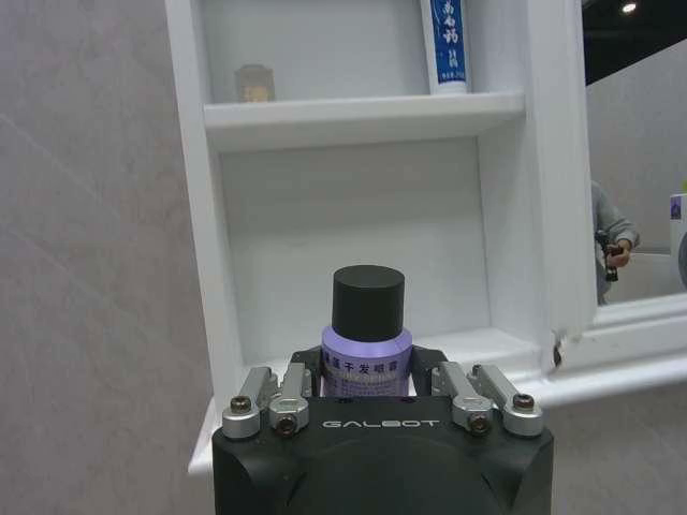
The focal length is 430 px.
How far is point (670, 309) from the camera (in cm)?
38.9
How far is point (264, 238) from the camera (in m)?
0.41
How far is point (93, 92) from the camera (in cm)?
38.7
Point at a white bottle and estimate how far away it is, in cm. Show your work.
Position in the image: (447, 69)
Opposite edges: (425, 47), (465, 45)
Apparent size = √((465 - 425)² + (47 - 45)²) = 40 px
Real size ≈ 3.7 cm
Depth = focal length × real size / apparent size = 430 × 3.7 / 40 = 39.8 cm
